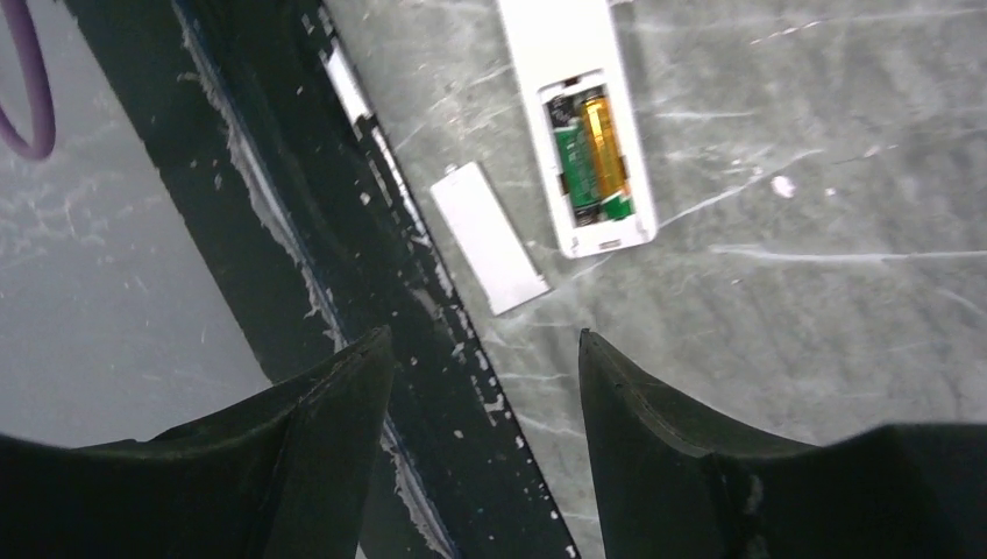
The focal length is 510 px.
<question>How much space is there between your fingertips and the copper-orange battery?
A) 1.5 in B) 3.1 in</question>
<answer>B</answer>
